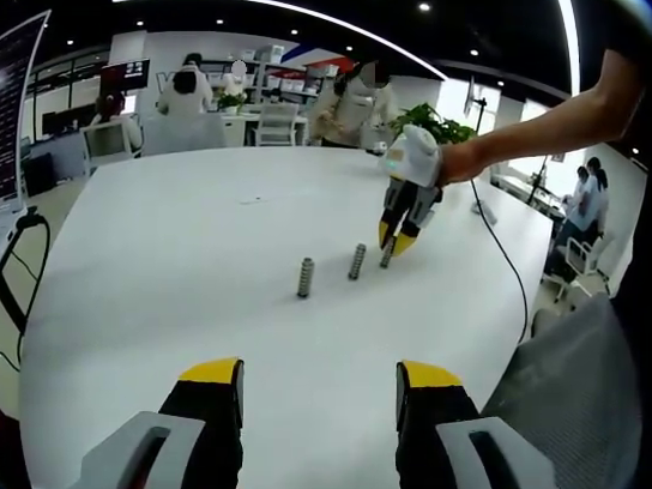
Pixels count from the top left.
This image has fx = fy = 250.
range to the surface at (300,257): 41 centimetres.
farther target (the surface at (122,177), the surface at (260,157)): The surface at (260,157).
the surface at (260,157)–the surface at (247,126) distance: 233 centimetres.
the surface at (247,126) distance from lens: 283 centimetres.
